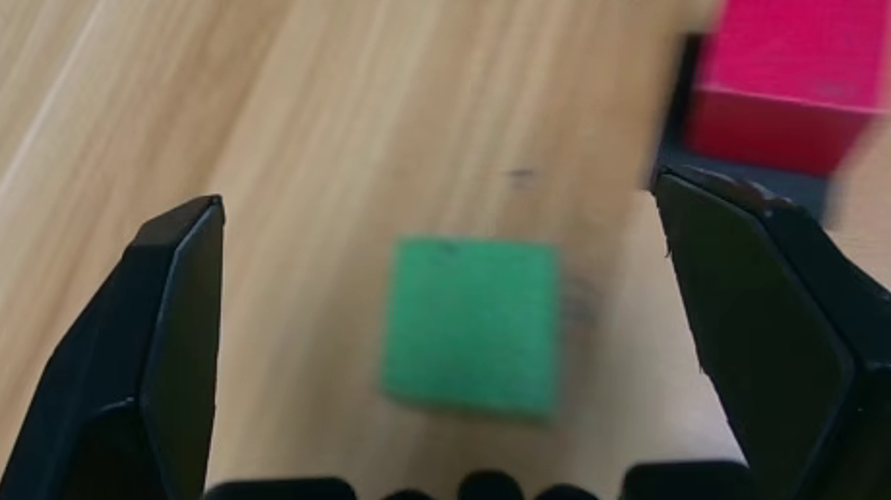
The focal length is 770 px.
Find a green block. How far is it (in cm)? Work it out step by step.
Location: (473, 328)
Edges: (386, 313), (564, 335)
Size in the image = sqrt((564 - 386)^2 + (335 - 313)^2) = 179 px
Physical size: about 5.2 cm
Distance = focal length * physical size / size in the image = 770 * 5.2 / 179 = 22.4 cm
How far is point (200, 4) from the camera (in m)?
0.309
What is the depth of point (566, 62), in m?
0.255
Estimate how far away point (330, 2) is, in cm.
29.2
